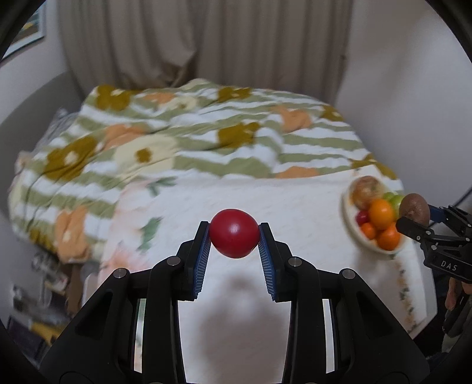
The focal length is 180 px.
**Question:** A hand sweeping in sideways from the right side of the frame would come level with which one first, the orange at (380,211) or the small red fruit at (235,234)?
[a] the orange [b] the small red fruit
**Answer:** a

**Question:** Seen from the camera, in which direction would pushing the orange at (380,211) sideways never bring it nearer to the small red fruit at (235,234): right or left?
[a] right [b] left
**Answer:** a

